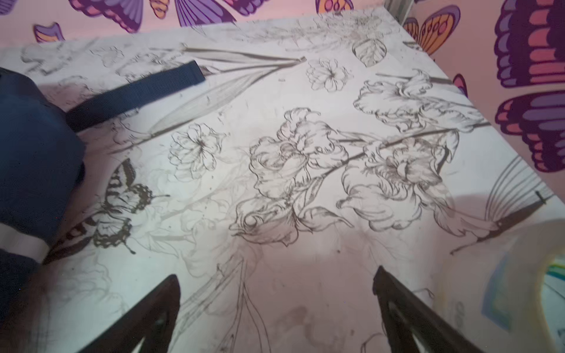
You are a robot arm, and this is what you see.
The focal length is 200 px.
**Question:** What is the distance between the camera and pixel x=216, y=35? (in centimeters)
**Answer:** Somewhere near 30.8 cm.

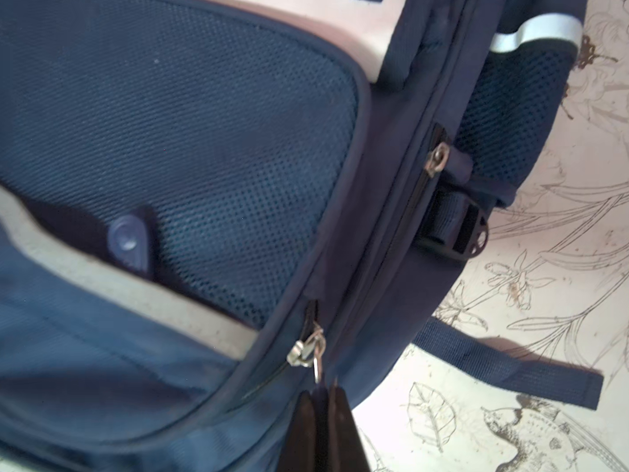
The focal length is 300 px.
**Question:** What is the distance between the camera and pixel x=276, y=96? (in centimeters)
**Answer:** Somewhere near 10.0 cm.

